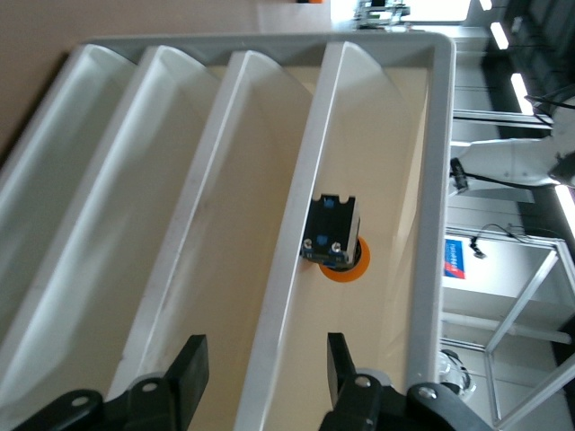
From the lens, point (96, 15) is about 12 inches away.
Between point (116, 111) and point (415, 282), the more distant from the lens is point (116, 111).
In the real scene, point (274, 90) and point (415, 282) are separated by 7 inches, point to point.
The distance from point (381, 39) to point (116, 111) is 7 inches.
